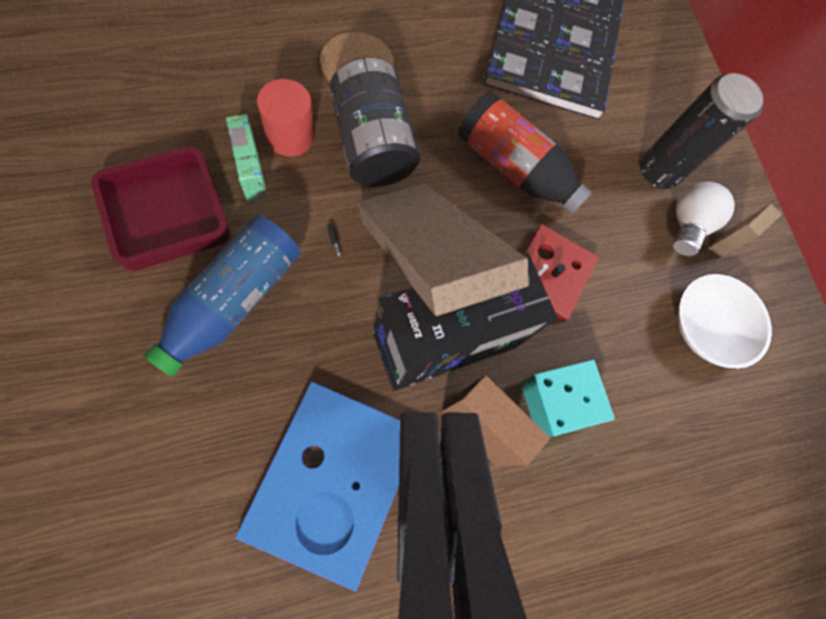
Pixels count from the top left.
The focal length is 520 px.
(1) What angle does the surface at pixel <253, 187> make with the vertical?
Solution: ~0°
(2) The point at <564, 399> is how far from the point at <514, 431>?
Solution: ~3.6 inches
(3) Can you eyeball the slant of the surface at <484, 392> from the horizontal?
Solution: ~0°
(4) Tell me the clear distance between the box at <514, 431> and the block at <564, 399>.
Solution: ~0.9 inches
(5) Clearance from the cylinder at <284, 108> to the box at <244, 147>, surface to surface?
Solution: ~0.5 inches
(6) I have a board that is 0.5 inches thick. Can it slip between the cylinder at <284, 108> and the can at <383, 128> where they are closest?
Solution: yes
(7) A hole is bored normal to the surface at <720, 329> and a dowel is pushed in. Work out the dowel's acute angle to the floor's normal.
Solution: ~0°
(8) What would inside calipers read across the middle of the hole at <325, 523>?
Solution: ~2.0 inches
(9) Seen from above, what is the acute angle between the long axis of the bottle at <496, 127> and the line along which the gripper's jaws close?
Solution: ~42°
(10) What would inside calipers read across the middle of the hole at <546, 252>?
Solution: ~0.7 inches
